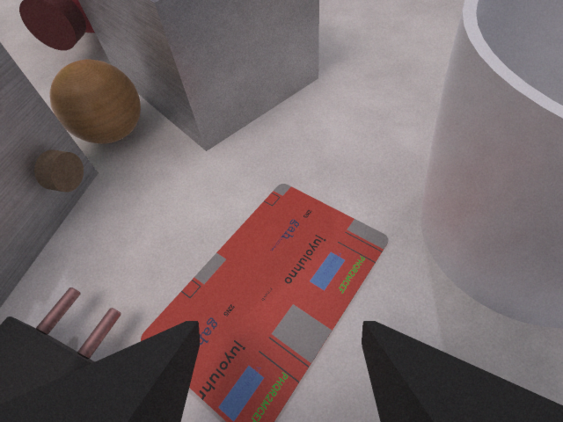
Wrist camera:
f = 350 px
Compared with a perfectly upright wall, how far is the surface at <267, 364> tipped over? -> 90 deg.
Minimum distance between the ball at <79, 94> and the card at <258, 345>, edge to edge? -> 79 millimetres.
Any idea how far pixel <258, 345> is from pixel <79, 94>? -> 131 millimetres.
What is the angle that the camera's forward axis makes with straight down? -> 36 deg.
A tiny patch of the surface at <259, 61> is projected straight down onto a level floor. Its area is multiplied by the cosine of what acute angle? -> 90 deg.
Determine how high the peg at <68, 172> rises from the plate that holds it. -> 8 millimetres.
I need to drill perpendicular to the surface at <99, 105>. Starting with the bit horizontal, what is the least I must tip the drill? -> 26 deg.
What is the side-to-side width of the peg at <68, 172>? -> 17 millimetres.
